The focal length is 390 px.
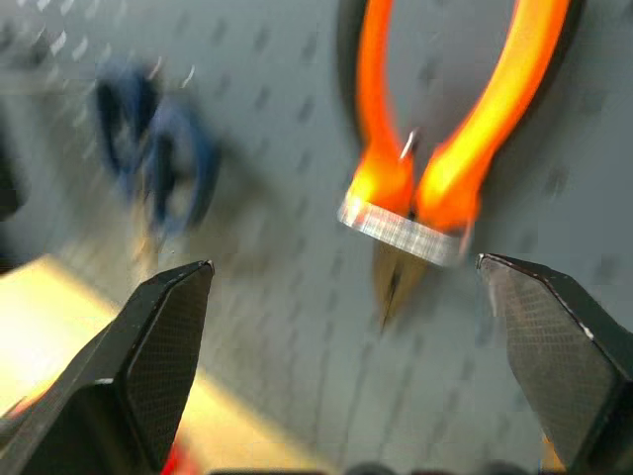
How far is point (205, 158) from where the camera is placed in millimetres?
179

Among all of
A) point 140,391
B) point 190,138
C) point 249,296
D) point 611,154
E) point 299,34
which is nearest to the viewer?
point 140,391

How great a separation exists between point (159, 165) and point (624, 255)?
184 millimetres

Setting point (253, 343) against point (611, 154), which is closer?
point (611, 154)

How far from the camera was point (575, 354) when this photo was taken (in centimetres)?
6.8

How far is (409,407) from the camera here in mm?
215

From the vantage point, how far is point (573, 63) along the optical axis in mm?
106

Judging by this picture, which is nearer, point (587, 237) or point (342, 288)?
point (587, 237)

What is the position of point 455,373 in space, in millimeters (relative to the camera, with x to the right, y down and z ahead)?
(68, 65, 184)

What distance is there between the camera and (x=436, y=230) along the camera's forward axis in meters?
0.144

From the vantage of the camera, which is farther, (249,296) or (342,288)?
(249,296)

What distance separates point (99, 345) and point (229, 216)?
0.531ft

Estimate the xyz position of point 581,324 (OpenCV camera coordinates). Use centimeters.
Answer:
(4.7, 1.5, 6.7)

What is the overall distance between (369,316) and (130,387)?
0.152 meters

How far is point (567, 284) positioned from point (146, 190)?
0.582ft

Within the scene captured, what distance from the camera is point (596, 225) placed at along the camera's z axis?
123 mm

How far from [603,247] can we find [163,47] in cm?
20.6

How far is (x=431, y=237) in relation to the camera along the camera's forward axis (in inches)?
5.79

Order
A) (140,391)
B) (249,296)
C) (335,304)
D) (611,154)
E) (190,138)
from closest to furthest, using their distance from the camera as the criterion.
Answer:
(140,391) < (611,154) < (190,138) < (335,304) < (249,296)

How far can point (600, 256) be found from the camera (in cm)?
12.6

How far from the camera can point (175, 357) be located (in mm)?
78

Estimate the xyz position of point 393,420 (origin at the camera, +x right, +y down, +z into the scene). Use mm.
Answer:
(48, 108, 230)

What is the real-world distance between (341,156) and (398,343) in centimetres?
9.9
